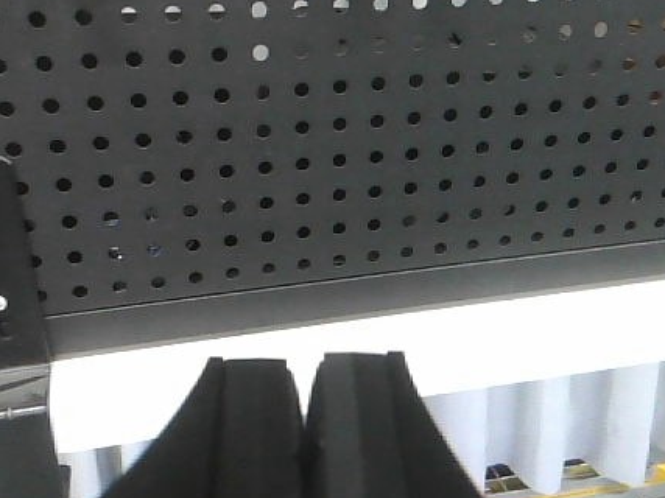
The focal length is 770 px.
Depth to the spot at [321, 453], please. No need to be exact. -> 88 mm
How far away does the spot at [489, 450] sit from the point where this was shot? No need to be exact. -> 1406 mm
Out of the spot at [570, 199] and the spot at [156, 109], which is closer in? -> the spot at [156, 109]
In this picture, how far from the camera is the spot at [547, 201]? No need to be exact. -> 351 mm
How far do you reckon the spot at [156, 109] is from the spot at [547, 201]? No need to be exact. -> 178 mm
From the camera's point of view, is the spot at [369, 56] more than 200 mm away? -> yes
